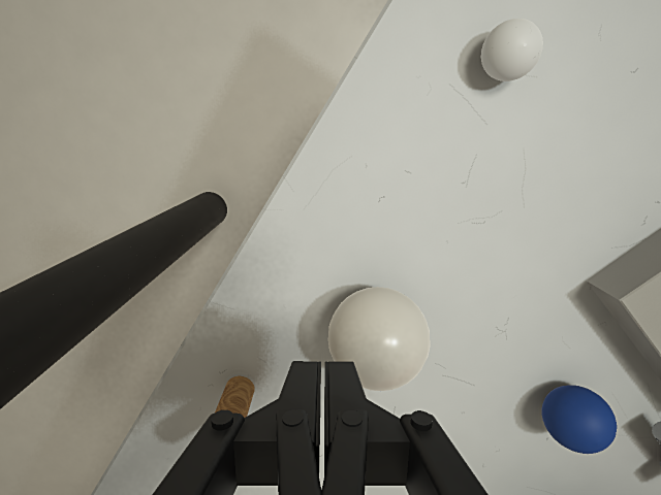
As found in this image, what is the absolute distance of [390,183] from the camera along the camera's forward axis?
212 millimetres

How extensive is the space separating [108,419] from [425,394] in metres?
1.288

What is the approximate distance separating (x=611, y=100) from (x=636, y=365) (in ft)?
0.572

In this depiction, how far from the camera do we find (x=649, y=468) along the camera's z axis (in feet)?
0.905

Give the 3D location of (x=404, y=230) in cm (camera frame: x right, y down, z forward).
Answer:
(4.4, -1.0, 22.1)

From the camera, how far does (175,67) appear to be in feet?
2.876

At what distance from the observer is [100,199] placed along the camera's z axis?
0.972m

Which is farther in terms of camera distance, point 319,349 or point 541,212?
point 319,349

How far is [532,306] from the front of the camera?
0.773 feet

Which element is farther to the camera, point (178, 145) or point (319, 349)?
point (178, 145)

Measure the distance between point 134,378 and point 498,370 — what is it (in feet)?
3.885

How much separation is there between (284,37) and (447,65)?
787 mm

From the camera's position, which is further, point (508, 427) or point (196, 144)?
point (196, 144)

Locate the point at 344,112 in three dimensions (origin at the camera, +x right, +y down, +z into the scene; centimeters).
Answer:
(0.8, -7.3, 20.1)

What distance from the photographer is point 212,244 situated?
100.9cm

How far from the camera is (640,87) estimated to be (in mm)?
197

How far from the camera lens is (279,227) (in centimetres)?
22.0
